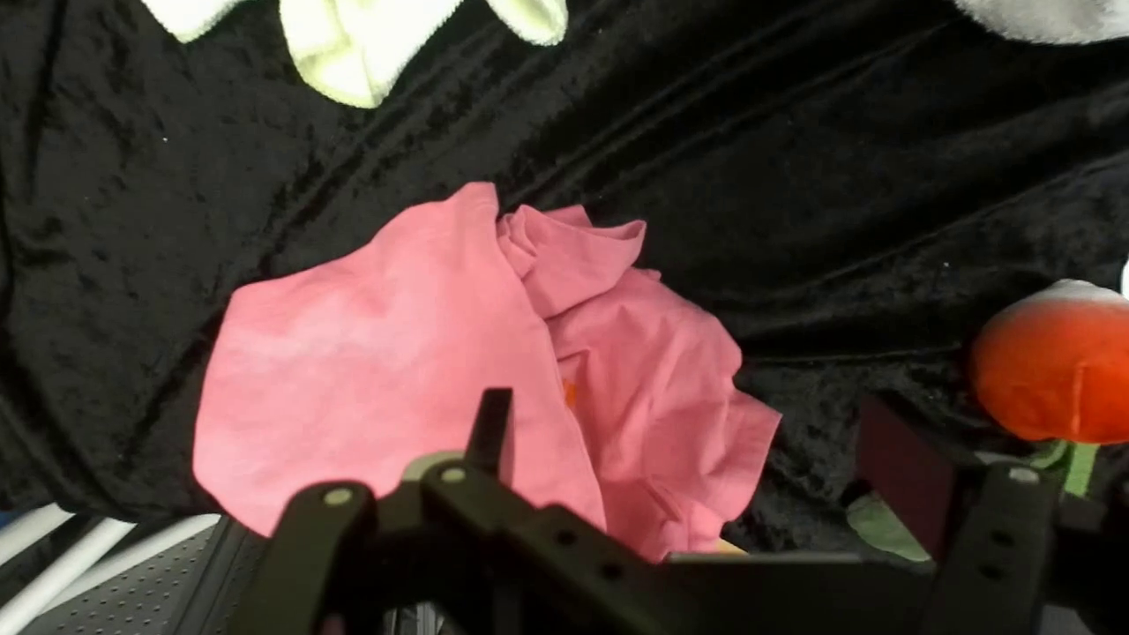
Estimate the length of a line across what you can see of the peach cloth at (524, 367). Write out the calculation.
True span ≈ 24.1 cm
Opposite edges: (214, 348), (731, 381)
Span in the image = √((731 − 214)² + (381 − 348)²) = 518 px
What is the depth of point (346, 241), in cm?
31.1
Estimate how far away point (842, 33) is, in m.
0.281
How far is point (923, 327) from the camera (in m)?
0.331
